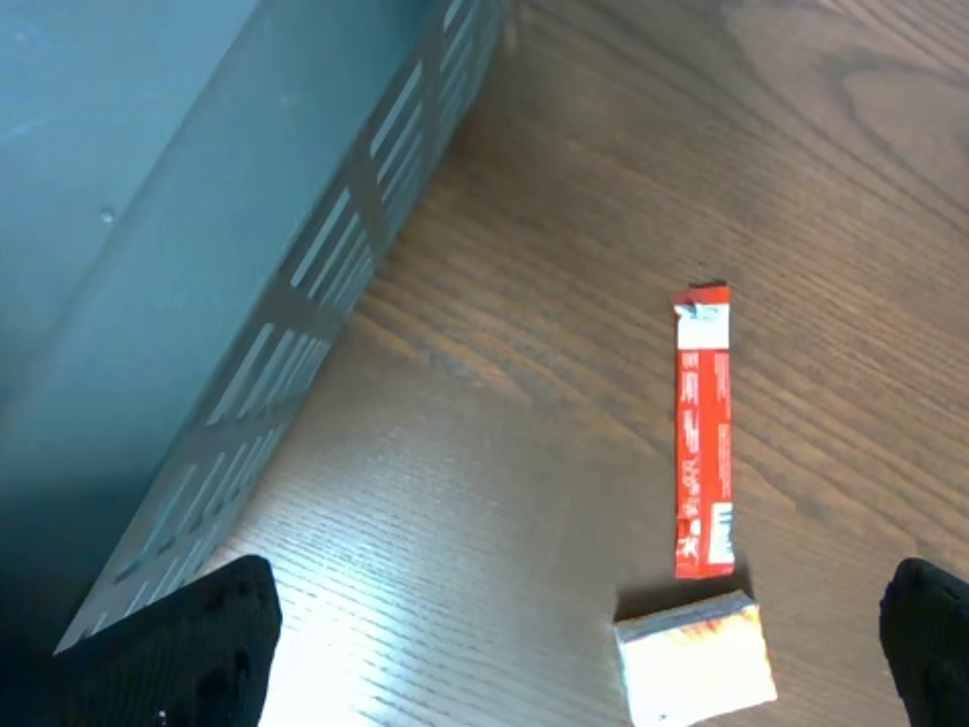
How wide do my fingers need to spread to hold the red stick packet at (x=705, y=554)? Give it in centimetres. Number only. 2.8
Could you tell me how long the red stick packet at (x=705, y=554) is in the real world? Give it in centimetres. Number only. 15.7
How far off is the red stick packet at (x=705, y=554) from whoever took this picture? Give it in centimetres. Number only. 35.1
